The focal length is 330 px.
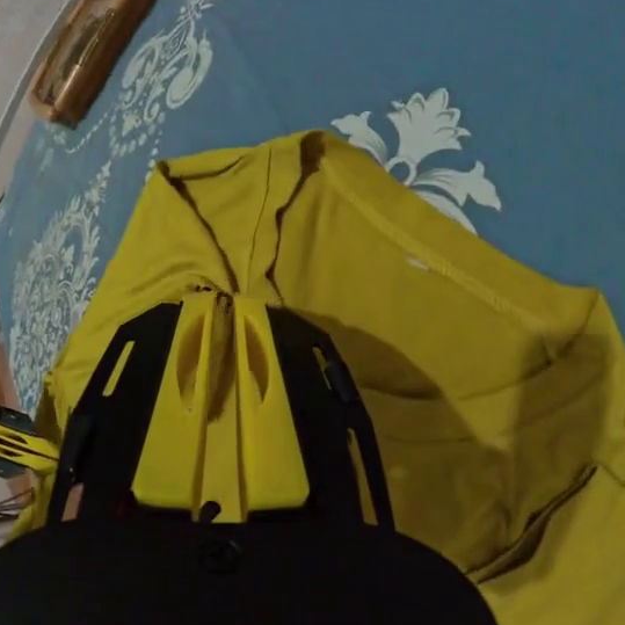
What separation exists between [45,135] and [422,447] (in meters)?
0.996

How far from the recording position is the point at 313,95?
0.262 m

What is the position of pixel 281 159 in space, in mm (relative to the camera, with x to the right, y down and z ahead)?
(-20, -120, 243)

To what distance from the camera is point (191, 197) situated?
29.5cm

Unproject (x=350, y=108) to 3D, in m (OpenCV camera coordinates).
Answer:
(0.040, -0.167, 0.246)

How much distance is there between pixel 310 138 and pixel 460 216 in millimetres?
121

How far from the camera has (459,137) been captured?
0.691 ft

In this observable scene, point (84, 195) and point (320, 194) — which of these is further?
point (84, 195)

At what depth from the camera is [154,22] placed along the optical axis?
0.406m

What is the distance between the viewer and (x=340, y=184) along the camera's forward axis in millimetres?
238

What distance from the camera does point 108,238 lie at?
38.4 cm

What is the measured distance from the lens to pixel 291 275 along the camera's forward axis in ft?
0.817

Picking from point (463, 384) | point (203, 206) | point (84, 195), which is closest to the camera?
point (463, 384)

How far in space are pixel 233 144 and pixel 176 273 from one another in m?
0.143

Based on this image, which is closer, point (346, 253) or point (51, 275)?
point (346, 253)

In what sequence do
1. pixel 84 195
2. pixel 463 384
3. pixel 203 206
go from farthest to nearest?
pixel 84 195
pixel 203 206
pixel 463 384

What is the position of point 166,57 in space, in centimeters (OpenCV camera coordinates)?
(-19.5, -39.5, 37.4)

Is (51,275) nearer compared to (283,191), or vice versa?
(283,191)

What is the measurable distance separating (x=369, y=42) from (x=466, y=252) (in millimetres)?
206

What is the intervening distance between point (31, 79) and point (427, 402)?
116.3cm

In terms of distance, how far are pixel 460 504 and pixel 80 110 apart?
31.80 inches

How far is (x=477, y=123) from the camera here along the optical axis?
205mm

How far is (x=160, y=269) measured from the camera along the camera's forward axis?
0.299 meters
